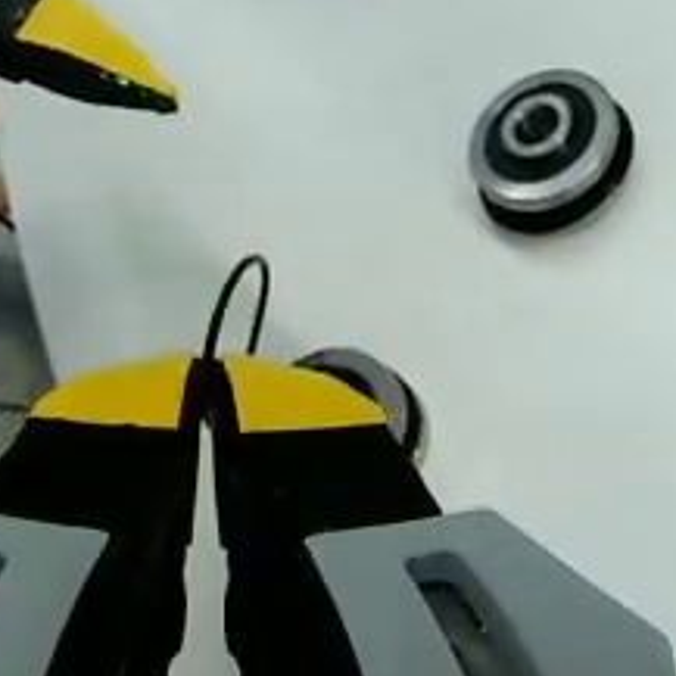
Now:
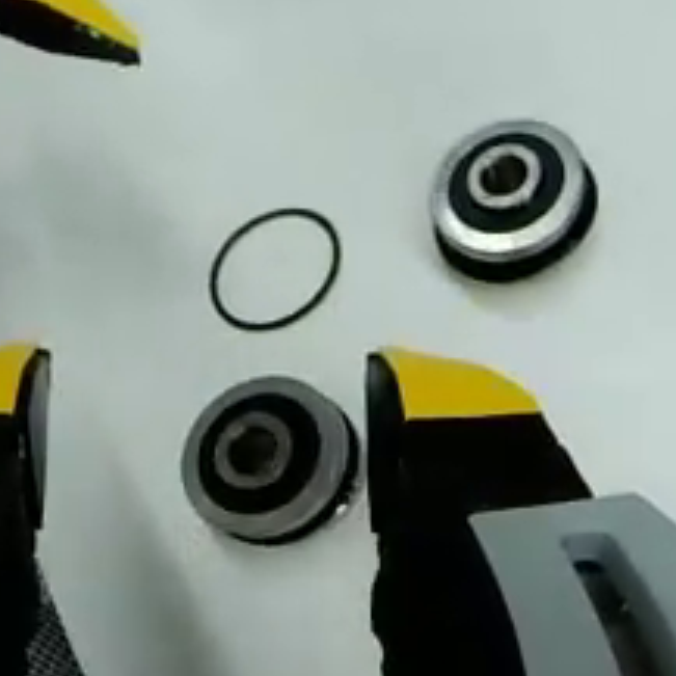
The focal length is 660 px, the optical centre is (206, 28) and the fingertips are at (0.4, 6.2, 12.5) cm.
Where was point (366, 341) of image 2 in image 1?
[418, 307]
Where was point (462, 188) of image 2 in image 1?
[498, 143]
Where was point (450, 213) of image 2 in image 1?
[489, 169]
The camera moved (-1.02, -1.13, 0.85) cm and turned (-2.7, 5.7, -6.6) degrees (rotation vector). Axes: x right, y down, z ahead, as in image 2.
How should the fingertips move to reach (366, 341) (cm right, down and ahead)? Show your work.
In image 1: (418, 307)
Lens distortion: significant, but it mostly cancels in the depth
With the camera's turn undone = (418, 307) rotated by (2.7, -5.7, 6.6) degrees = (315, 283)
Disparity in y = 283 - 341 = -58 px
Pixels from centre = 283 - 28 = 255 px
Depth = (focal length * move down - pixels from centre * move ahead) / disparity = (660 * (-1.13) - 255 * 0.85) / (-58) = (-745.8 - 216.75) / (-58) = -962.55 / (-58) = 16.6 cm
Right of the camera ≈ 4.5 cm
Down from the camera ≈ 8.7 cm
From the fingertips = (right, down, depth) - fingertips = (4.5, 8.7, 16.6) - (0.4, 6.2, 12.5) = (4.1, 2.5, 4.1) cm
Between the fingers? no
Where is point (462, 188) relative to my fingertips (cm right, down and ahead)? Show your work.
In image 1: (498, 143)
Lens distortion: significant, but it mostly cancels in the depth
With the camera's turn undone = (498, 143) rotated by (2.7, -5.7, 6.6) degrees = (408, 135)
Disparity in x = 408 - 462 = -54 px
Pixels from centre = 408 - 206 = 202 px
Depth = (focal length * move right - pixels from centre * move ahead) / disparity = (660 * (-1.02) - 202 * 0.85) / (-54) = (-673.2 - 171.7) / (-54) = -844.9 / (-54) = 15.6 cm
Right of the camera ≈ 6.5 cm
Down from the camera ≈ 4.1 cm
From the fingertips = (right, down, depth) - fingertips = (6.5, 4.1, 15.6) - (0.4, 6.2, 12.5) = (6.1, -2.1, 3.1) cm
Between the fingers? no
